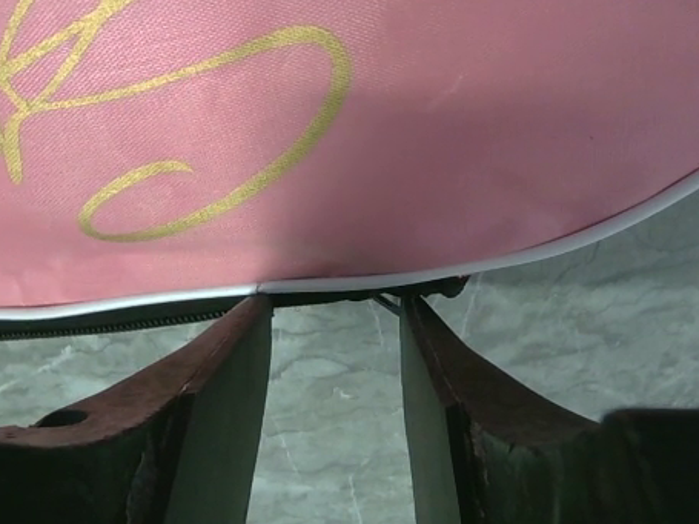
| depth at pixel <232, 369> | 11 centimetres |
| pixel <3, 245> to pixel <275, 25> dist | 8 centimetres |
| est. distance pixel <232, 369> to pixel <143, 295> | 5 centimetres |
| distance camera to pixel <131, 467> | 6 centimetres |
